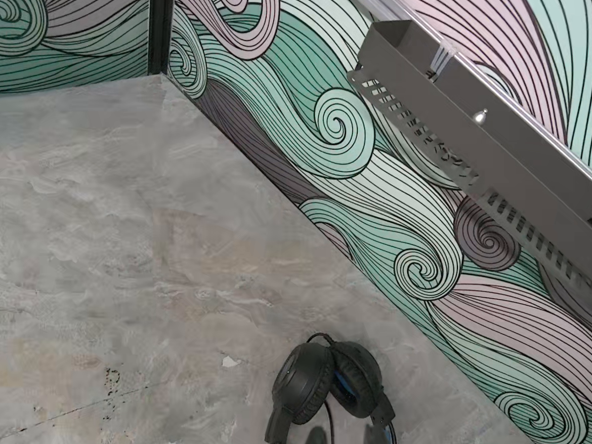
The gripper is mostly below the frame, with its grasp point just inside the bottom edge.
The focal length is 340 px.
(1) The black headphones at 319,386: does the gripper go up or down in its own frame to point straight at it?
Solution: Go down.
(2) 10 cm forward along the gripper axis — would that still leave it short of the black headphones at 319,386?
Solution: yes
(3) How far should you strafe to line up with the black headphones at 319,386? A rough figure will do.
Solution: Roughly 1 in to the left.
